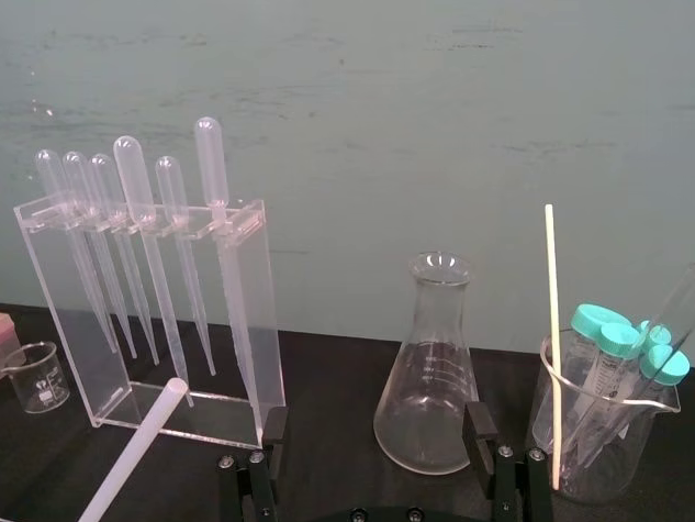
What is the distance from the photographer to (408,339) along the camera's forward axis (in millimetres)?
292

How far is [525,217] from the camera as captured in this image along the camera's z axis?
2.059 ft

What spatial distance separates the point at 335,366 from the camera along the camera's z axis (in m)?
0.418

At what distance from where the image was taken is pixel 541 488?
5.34 inches

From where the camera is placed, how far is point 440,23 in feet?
1.798

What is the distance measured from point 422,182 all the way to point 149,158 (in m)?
0.444

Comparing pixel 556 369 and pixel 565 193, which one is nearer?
pixel 556 369

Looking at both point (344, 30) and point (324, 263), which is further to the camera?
point (324, 263)

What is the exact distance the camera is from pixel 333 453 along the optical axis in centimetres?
32.6

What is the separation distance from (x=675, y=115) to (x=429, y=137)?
30.5 cm

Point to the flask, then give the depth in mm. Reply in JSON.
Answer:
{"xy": [427, 371], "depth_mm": 283}

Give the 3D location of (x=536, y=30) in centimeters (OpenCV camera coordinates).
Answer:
(23.2, -28.4, 53.0)

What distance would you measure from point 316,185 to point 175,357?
0.413m

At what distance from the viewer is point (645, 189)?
22.82 inches

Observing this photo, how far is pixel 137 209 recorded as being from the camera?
0.264 meters

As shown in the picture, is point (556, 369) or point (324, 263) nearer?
point (556, 369)

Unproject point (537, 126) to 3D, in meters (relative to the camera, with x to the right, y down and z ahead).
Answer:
(0.253, -0.179, 0.574)

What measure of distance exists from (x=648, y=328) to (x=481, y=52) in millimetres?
427
